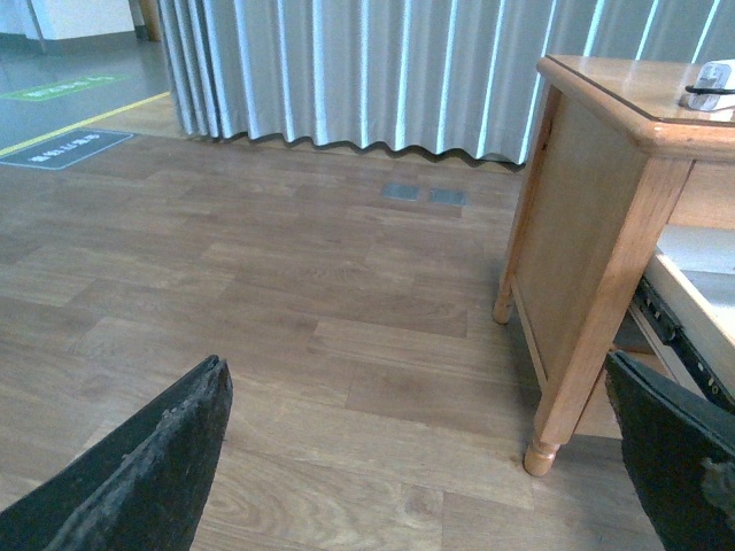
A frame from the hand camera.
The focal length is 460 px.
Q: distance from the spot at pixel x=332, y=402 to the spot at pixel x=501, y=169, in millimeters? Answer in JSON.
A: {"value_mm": 1361}
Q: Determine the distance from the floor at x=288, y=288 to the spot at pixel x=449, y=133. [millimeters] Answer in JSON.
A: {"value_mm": 1135}
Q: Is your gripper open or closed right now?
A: Open
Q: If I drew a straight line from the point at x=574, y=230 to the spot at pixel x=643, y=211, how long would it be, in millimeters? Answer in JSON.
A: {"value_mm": 154}
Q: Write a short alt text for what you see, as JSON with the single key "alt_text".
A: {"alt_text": "A wood-look floor with a wooden piece of furniture on the right, its drawer pulled out, and a grey pleated curtain or partition in the background."}
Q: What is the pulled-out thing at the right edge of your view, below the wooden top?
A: An open drawer
